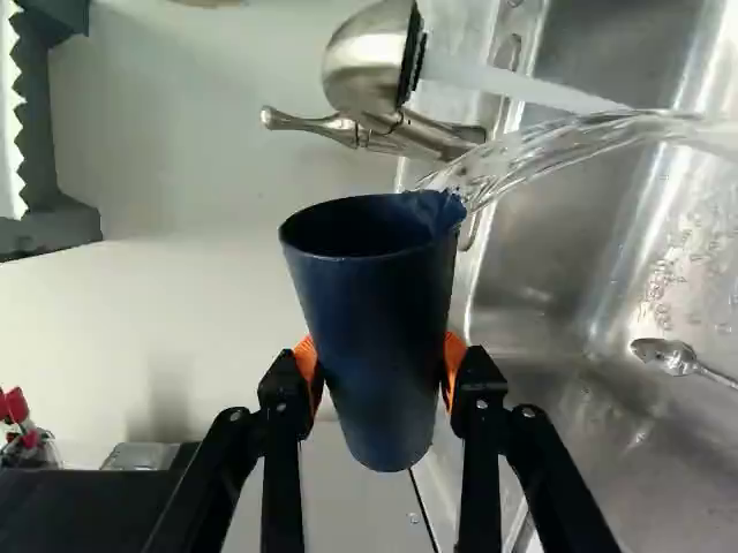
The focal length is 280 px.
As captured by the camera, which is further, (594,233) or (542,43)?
(594,233)

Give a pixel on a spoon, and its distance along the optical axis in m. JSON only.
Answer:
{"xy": [663, 355], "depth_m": 0.307}

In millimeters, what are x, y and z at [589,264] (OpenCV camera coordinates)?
(279, -32, 361)

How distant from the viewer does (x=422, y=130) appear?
297 mm

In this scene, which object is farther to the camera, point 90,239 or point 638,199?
point 90,239

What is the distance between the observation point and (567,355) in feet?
1.20

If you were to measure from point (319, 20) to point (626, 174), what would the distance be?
44.6 cm

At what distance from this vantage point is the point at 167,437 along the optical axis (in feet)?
1.73

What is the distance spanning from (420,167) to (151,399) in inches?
24.53

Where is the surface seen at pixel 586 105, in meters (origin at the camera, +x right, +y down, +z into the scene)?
(0.112, -0.099, 0.145)

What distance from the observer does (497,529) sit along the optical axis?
0.265ft

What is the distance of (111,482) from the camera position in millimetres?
378

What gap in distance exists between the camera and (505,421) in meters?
0.12

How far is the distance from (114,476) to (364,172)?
0.58 meters

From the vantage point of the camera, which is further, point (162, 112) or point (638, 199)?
point (162, 112)

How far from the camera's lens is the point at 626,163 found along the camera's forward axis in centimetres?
32.4

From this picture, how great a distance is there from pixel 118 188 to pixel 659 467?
0.75m

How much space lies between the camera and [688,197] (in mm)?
291
